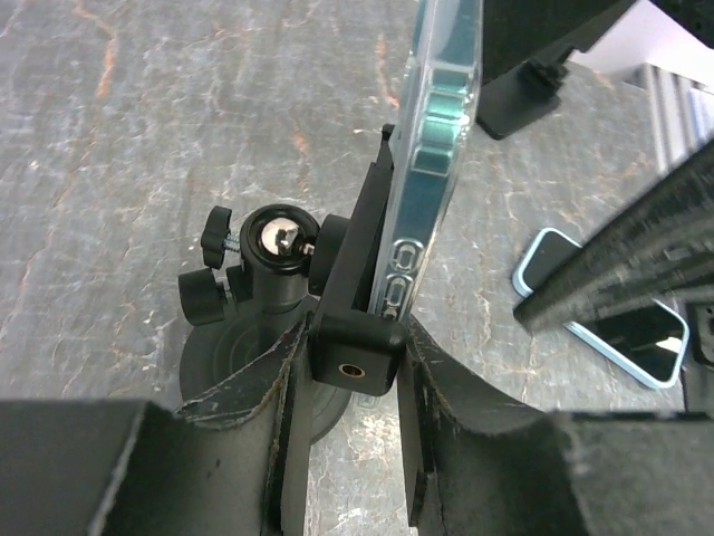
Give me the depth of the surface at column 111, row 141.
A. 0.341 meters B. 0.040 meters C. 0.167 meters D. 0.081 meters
A
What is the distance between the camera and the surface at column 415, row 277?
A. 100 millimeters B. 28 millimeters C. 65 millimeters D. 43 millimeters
A
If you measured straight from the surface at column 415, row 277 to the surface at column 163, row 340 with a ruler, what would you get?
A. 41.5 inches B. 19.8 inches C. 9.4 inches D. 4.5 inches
C
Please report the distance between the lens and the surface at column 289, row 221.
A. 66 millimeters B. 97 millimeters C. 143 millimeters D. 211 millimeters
C
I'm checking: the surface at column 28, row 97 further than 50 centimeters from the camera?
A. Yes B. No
B
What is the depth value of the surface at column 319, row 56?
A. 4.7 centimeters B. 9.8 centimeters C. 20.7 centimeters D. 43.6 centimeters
D
